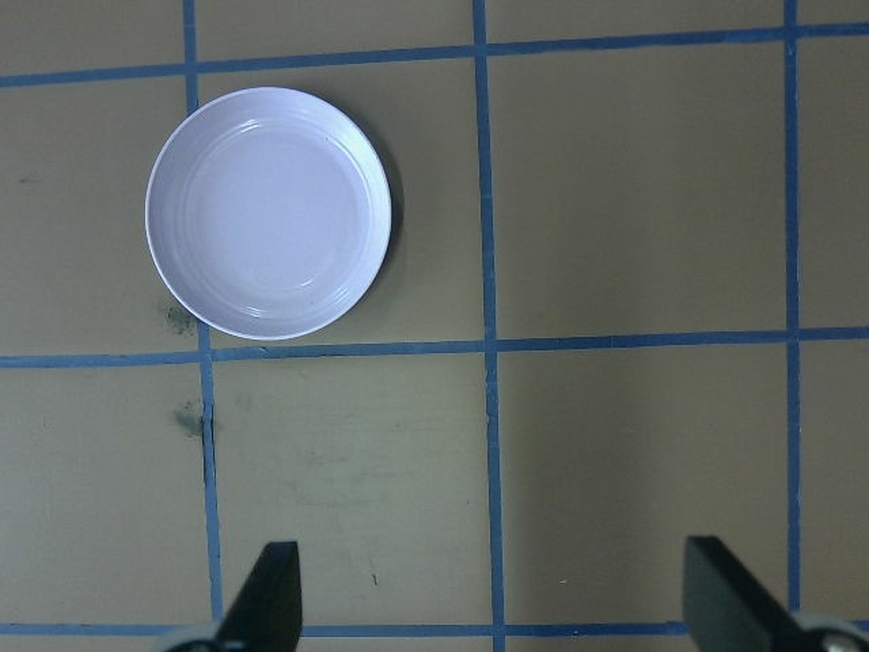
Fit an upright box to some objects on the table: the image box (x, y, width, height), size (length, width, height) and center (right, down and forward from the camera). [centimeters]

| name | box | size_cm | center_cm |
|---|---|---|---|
| white plate | [145, 88, 246, 252] | [19.5, 19.0, 2.4] | [-13.2, -8.9, 51.3] |

